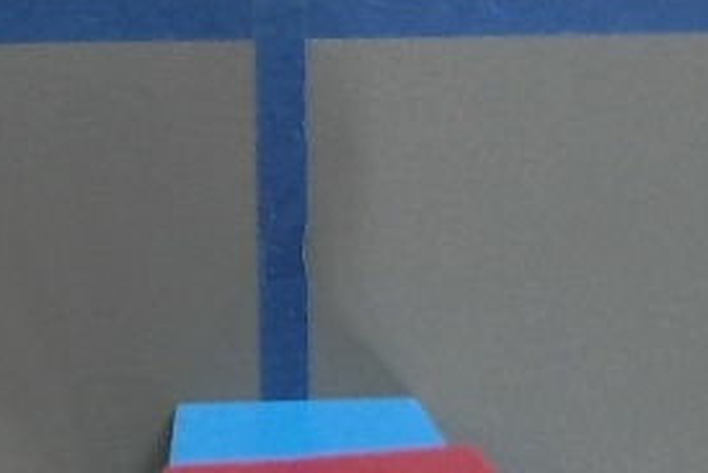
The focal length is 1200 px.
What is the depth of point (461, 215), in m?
0.24
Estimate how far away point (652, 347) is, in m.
0.24
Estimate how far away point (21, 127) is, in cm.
23.7
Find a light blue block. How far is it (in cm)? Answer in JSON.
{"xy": [272, 425], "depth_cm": 22.7}
